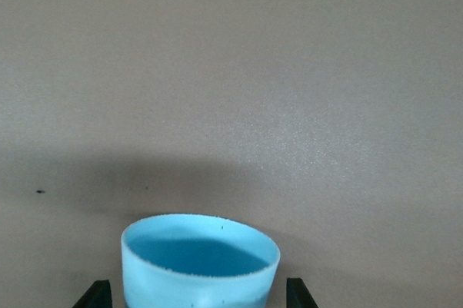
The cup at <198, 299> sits 0.048 meters from the gripper's fingertips.
